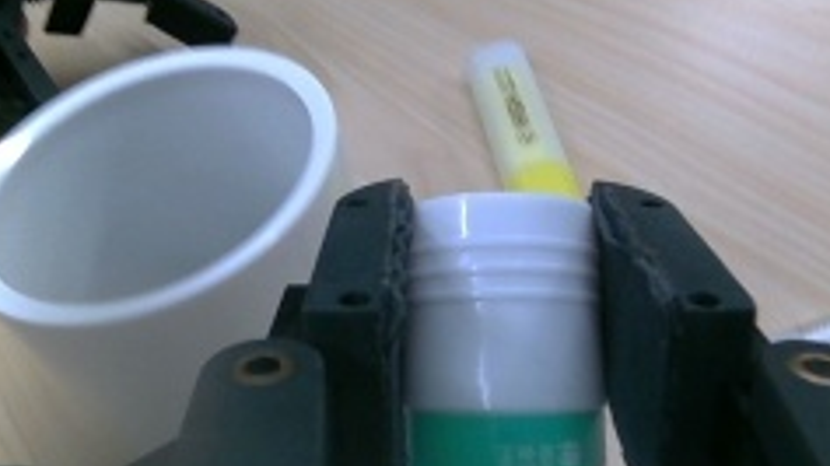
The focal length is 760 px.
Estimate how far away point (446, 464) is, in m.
0.088
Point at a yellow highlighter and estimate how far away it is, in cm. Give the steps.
Pixel: (523, 141)
Opposite edges: (489, 139), (547, 115)
Span in pixels = sqrt((547 - 489)**2 + (139 - 115)**2) = 63 px
Physical span ~ 2.3 cm
Depth = focal length * physical span / span in pixels = 760 * 2.3 / 63 = 27.7 cm
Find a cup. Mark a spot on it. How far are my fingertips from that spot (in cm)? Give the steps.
Where the fingertips would meet: at (493, 243), depth ~ 11.2 cm
Cup: at (141, 215), depth ~ 21.1 cm
Ahead = object depth - fingertip depth = 21.1 - 11.2 = 9.9 cm
Right of the fingertips ~ -9.0 cm
Down from the fingertips ~ -0.2 cm
Total distance = sqrt(ahead**2 + right**2 + down**2) = sqrt(9.9**2 + (-9.0)**2 + (-0.2)**2) = 13.4 cm
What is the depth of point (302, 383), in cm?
6.6
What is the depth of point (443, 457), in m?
0.088
